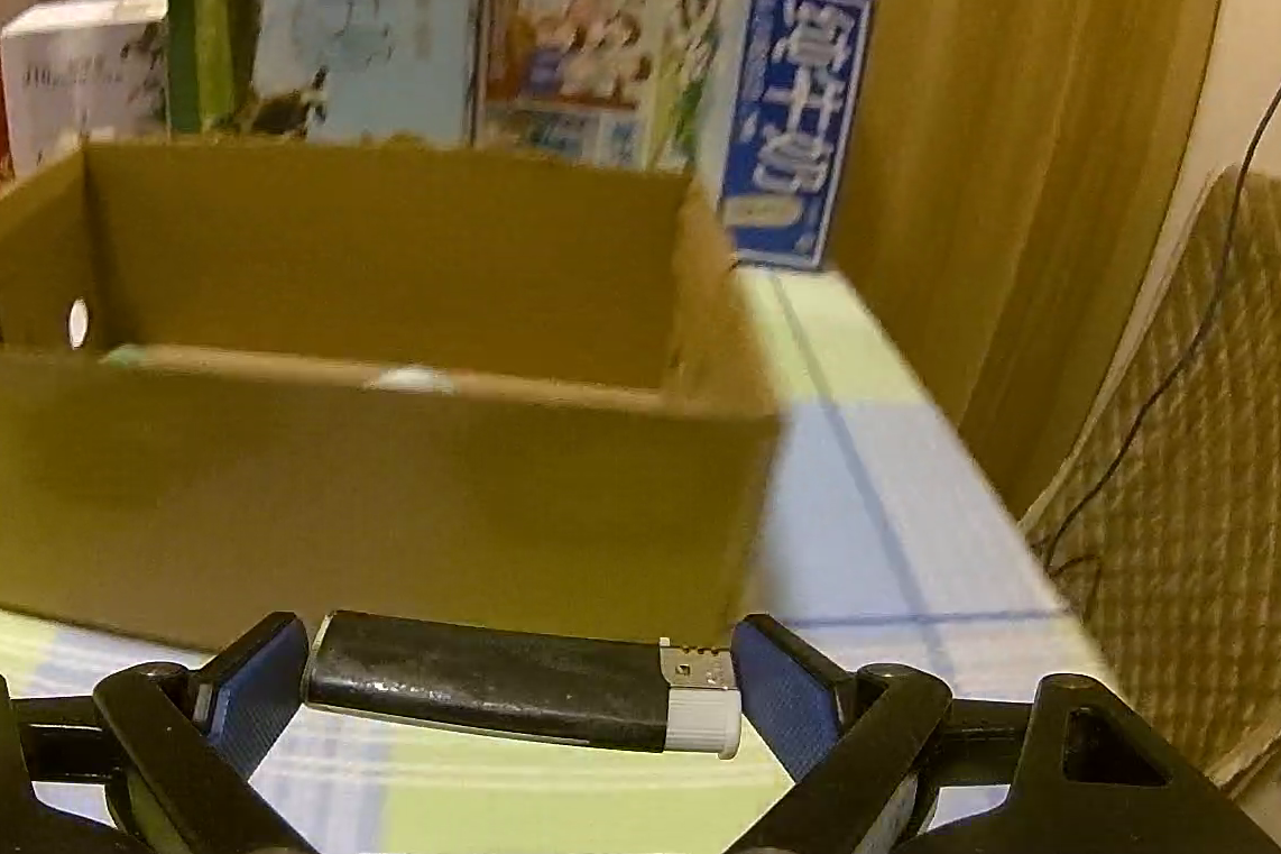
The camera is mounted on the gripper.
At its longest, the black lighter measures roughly 63mm.
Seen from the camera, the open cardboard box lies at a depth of 237mm.
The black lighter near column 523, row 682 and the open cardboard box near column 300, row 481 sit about 137mm from each other.
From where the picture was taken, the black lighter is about 118mm away.
